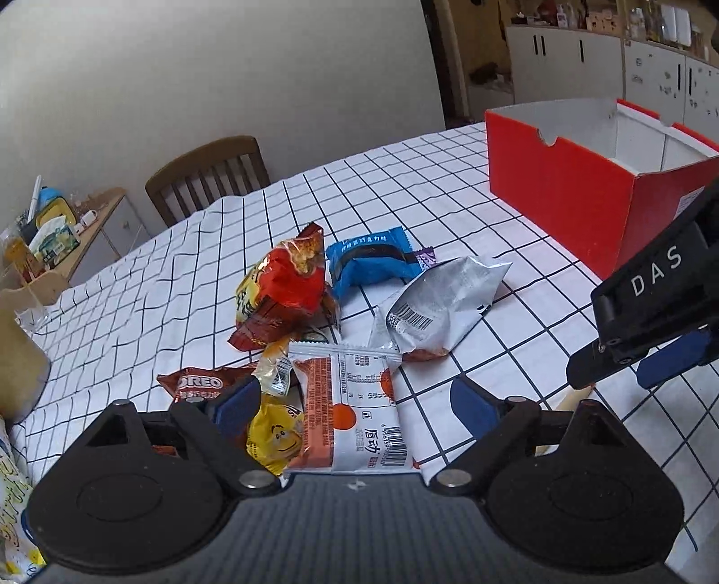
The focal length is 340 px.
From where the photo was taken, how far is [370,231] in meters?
0.37

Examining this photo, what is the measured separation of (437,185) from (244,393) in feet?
1.24

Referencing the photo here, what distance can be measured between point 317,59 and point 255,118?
0.972ft

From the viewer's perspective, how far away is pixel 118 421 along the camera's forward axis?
74 mm

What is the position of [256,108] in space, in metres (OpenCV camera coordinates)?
(-0.334, -0.642, 0.963)

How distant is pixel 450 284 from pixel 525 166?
0.533 feet

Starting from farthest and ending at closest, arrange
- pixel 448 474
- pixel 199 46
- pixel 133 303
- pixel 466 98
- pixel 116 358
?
pixel 466 98 > pixel 199 46 > pixel 133 303 > pixel 116 358 > pixel 448 474

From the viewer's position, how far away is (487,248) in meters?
0.30

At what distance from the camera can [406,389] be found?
22.0cm

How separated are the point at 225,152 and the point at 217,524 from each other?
1100 mm

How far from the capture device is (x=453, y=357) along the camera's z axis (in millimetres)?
229

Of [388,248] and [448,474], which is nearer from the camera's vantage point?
[448,474]

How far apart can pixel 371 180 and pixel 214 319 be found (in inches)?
11.43

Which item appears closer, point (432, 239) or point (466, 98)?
point (432, 239)

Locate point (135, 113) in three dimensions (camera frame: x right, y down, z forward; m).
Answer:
(-0.726, -0.614, 0.803)

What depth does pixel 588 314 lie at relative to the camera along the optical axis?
21.9cm

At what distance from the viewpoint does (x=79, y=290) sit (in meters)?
0.48

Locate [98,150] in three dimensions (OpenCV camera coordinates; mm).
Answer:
(-880, -511, 809)

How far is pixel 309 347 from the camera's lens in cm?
21.5

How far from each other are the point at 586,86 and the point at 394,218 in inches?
79.61

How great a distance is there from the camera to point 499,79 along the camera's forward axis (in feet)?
6.75

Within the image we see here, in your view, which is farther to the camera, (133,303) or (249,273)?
(133,303)

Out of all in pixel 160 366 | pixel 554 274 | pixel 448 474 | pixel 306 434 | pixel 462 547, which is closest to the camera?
pixel 462 547
